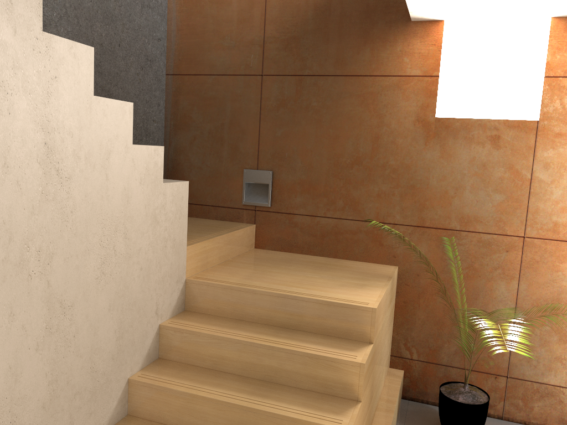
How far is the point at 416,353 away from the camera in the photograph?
334 centimetres

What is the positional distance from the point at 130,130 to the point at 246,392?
1272 mm

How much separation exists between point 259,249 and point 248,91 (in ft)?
3.77

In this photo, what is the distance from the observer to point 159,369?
239cm

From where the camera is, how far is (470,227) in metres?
3.15

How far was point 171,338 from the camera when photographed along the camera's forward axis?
2484 millimetres

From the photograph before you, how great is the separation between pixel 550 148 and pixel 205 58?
7.90 ft

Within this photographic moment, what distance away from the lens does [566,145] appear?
293cm

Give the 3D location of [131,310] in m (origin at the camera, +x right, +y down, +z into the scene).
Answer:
(-0.70, 0.45, 2.26)

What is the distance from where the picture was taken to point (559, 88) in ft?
9.54

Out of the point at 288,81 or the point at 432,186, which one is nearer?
the point at 432,186

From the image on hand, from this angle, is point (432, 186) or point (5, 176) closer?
point (5, 176)

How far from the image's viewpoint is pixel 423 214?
323 cm

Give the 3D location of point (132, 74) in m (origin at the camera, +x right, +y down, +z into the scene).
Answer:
(-1.04, -0.94, 3.37)

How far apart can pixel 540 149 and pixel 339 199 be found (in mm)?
1283

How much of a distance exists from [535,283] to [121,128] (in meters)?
2.58

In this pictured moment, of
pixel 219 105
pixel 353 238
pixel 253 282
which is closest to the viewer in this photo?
pixel 253 282

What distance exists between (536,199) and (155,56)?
9.10 feet

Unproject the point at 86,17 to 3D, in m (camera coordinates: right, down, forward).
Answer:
(-1.17, -1.16, 2.91)

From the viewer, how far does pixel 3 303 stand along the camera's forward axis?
159 centimetres

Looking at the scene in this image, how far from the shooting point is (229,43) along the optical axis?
356 centimetres

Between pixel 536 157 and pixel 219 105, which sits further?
pixel 219 105

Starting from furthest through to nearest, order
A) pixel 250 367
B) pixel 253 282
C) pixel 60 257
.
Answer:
pixel 253 282
pixel 250 367
pixel 60 257
